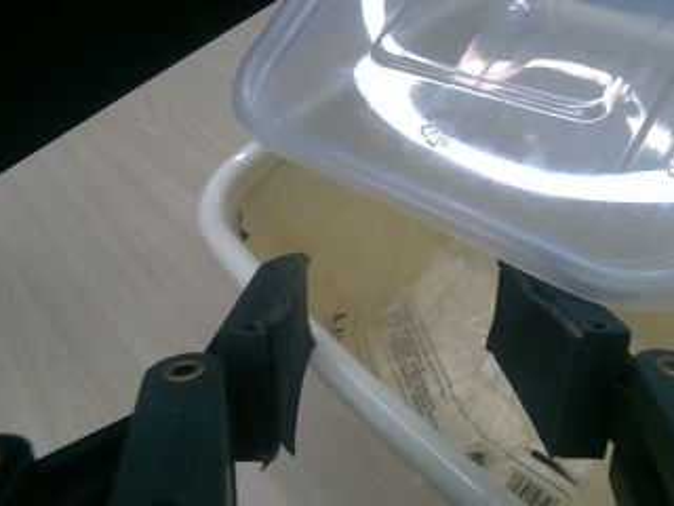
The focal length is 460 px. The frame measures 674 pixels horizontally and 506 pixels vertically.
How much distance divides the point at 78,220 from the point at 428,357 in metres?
0.316

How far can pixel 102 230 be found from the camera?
382 mm

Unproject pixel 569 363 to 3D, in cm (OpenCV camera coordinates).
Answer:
(3.7, 1.7, 7.0)

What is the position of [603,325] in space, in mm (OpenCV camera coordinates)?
(42, 11, 69)

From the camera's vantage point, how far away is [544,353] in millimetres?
77

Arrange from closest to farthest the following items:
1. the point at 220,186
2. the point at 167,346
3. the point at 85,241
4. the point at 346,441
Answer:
the point at 220,186 < the point at 346,441 < the point at 167,346 < the point at 85,241

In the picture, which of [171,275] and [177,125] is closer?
[171,275]

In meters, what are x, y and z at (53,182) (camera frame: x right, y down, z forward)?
(-0.262, -0.065, 0.436)

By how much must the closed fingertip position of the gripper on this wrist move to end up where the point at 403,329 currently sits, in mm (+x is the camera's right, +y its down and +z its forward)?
(24, 38, 153)

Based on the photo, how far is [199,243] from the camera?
13.69 inches

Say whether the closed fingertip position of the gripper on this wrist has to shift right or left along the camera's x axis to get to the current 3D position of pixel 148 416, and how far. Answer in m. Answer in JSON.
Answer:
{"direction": "left", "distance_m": 0.039}

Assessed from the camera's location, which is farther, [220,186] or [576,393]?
[220,186]

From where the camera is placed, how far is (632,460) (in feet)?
0.207

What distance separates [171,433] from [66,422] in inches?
11.26

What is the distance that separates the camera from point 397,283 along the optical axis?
276 millimetres

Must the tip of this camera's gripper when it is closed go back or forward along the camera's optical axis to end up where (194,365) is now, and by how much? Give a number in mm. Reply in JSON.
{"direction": "back", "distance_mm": 42}

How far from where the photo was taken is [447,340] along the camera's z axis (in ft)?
0.836

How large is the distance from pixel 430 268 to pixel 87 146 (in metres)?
0.365

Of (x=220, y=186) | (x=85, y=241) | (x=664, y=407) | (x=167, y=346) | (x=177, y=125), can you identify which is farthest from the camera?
(x=177, y=125)

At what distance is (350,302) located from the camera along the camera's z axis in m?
0.264

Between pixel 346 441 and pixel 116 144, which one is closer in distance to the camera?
pixel 346 441

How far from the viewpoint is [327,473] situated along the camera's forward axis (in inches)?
9.25

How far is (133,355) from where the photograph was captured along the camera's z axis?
30.5 centimetres

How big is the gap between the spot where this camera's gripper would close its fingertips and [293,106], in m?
0.062

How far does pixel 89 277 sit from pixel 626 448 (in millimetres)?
370

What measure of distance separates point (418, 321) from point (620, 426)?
199 mm
